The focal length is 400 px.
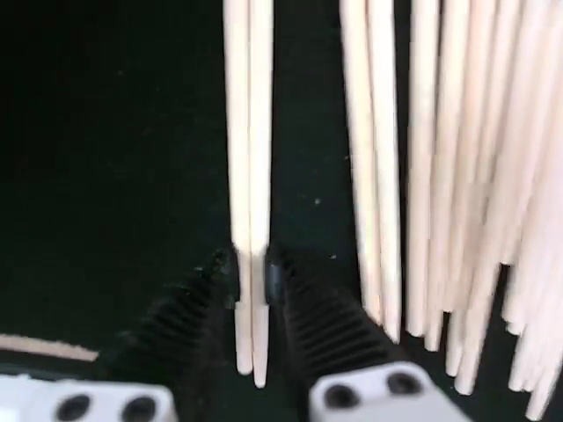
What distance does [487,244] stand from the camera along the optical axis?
126 millimetres

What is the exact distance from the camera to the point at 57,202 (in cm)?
11.7

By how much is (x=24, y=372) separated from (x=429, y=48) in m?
0.166

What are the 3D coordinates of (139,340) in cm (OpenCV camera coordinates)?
(-3.1, 3.0, 9.1)

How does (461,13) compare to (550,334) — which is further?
(550,334)

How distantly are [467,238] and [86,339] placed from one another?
13.0 cm

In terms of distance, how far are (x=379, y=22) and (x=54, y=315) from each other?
5.22 inches

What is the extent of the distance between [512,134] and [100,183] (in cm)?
11.7

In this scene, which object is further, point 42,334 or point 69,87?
point 42,334

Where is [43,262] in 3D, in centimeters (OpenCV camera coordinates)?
(-7.2, 1.7, 12.5)

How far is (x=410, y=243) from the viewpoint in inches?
5.01

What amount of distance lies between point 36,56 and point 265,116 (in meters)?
0.059

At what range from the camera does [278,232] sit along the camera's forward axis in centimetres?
12.5

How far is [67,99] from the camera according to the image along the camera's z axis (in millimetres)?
105

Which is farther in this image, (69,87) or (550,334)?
(550,334)

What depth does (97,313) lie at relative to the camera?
13.3 cm

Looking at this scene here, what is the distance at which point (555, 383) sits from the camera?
0.155 metres

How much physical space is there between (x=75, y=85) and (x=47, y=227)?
0.044 meters

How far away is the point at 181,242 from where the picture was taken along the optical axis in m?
0.124

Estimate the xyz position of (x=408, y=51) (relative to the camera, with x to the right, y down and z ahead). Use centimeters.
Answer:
(3.4, -4.0, 10.4)

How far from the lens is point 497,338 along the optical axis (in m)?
0.145
